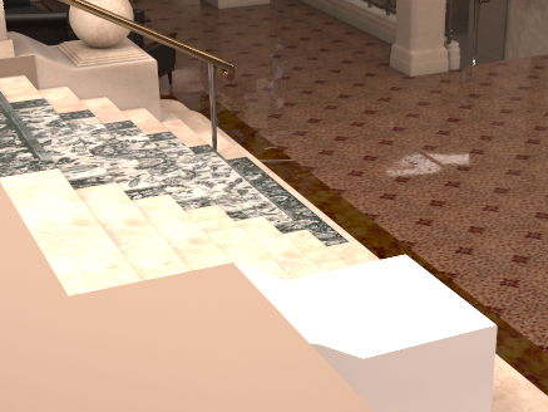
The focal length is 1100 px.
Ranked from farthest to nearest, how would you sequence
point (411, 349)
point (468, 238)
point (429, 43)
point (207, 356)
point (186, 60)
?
point (186, 60), point (429, 43), point (468, 238), point (411, 349), point (207, 356)

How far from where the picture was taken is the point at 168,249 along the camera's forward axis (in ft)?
18.3

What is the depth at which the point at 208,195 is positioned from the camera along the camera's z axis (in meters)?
7.25

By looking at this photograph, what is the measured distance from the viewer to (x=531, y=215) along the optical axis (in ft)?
26.1

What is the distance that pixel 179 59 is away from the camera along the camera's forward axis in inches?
473

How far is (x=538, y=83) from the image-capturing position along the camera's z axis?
36.0ft

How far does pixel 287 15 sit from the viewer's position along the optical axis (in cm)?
1381

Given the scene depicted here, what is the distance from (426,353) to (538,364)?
1578 mm

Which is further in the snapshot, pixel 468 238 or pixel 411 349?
pixel 468 238

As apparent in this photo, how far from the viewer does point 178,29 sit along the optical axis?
1325cm

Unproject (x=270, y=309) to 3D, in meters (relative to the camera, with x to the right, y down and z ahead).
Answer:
(-0.02, 0.44, 4.66)

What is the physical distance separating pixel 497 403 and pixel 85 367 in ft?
7.20

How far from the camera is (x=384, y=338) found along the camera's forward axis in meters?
4.71

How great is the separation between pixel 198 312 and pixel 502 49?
1395 centimetres

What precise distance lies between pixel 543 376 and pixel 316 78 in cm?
589

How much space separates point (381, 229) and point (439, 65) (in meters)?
4.03

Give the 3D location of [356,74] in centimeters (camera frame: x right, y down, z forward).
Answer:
(85, -133, 1138)

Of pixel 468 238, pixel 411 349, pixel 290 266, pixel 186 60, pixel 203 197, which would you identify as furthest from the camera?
pixel 186 60

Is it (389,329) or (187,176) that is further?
(187,176)

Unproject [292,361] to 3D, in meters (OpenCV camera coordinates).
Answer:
(0.07, 0.60, 4.26)

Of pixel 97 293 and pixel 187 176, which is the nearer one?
pixel 97 293

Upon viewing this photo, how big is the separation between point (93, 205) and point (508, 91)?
227 inches

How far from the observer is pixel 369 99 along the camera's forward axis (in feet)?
34.8
